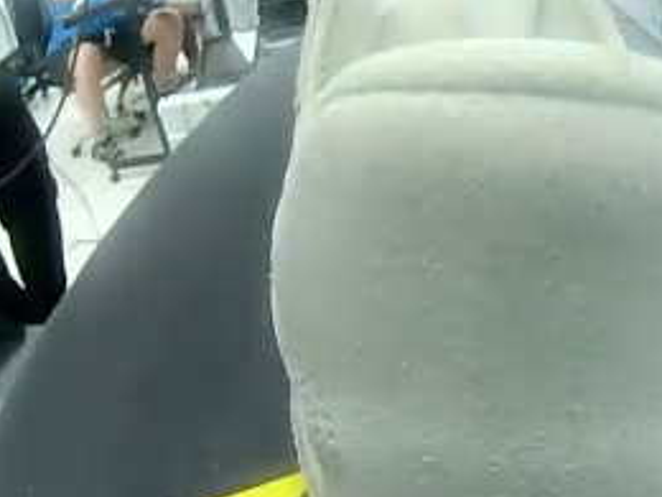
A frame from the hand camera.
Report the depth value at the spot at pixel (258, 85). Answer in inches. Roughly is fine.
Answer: 17 in
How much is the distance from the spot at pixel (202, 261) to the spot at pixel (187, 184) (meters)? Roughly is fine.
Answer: 0.08 m
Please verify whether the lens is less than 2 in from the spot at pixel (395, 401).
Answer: Nope
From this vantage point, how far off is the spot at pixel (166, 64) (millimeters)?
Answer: 2375 mm
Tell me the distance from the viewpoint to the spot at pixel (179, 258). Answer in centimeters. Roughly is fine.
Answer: 24 cm
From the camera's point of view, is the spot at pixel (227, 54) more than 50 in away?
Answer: Yep
